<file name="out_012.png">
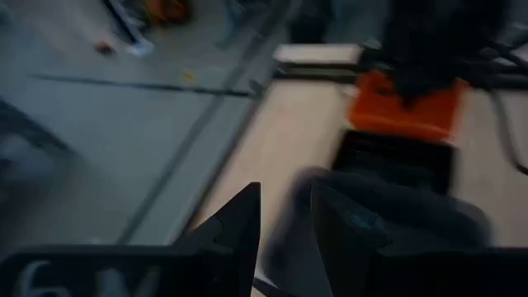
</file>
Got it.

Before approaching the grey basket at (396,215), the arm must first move 13.7 cm right and 11.6 cm down.
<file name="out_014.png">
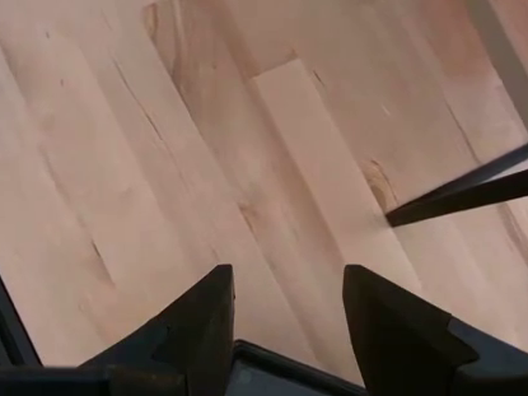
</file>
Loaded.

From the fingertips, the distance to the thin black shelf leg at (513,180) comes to 13.4 cm.
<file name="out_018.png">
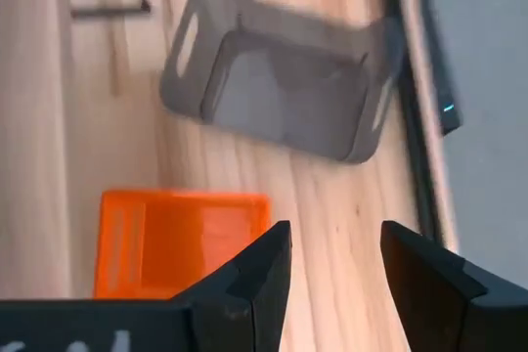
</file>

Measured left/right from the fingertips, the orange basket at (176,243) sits 15.6 cm left.
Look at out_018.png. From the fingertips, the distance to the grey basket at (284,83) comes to 29.6 cm.
